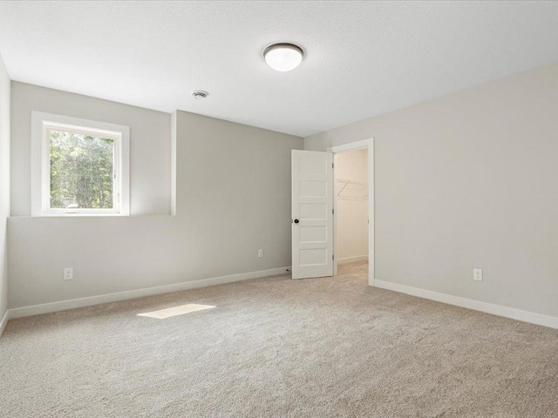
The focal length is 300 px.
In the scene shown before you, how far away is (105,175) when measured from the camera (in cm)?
376

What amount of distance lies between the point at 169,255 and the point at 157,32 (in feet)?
8.79

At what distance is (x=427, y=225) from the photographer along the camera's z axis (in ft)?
12.1

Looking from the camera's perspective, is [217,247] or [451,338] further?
[217,247]

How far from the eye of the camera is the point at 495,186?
3.11m

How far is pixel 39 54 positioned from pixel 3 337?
96.6 inches

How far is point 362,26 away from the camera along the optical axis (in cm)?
222

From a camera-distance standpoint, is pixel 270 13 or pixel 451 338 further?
pixel 451 338

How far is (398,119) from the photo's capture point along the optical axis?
401cm

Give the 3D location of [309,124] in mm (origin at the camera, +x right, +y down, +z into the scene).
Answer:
(492, -1338, 4762)

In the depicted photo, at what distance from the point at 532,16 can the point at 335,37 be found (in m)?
1.35

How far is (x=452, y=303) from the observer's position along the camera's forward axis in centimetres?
341

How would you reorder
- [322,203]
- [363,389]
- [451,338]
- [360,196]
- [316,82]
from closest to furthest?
[363,389]
[451,338]
[316,82]
[322,203]
[360,196]

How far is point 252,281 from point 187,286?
96cm

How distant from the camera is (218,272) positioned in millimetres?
4445

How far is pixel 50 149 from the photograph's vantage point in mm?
3383

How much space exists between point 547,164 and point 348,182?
11.7 ft

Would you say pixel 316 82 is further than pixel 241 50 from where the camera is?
Yes

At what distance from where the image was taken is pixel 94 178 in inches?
145

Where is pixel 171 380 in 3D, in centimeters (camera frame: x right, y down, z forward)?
(-68, 108, 189)

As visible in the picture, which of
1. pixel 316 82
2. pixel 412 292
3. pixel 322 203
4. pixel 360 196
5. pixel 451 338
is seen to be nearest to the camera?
pixel 451 338

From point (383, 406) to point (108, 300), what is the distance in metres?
3.21

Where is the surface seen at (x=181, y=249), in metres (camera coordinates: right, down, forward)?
(-1.34, 0.56, 4.12)
